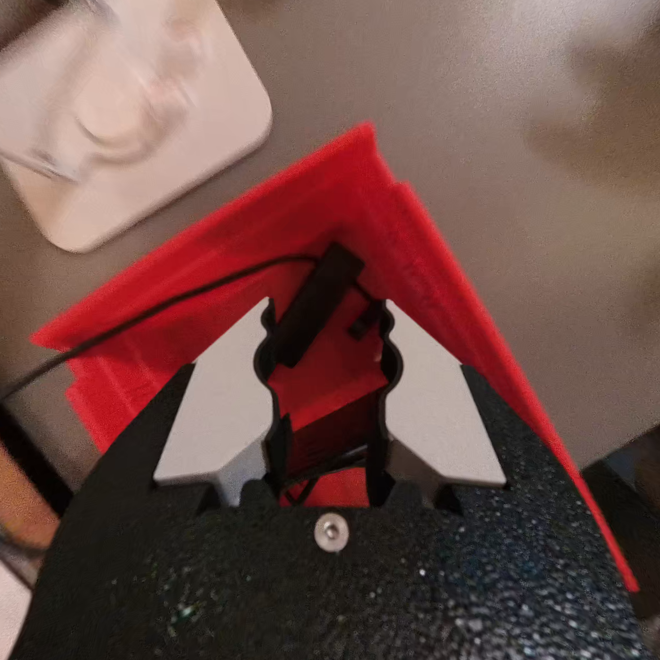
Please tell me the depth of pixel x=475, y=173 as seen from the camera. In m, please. Depth: 0.239m.
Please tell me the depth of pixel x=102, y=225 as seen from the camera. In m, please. Depth: 0.250m.
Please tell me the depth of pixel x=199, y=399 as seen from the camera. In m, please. Depth: 0.079m.
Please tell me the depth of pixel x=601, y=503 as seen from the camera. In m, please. Depth: 0.275m.
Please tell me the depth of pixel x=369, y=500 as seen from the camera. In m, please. Depth: 0.256m.
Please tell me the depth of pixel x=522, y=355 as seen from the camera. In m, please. Depth: 0.248m.
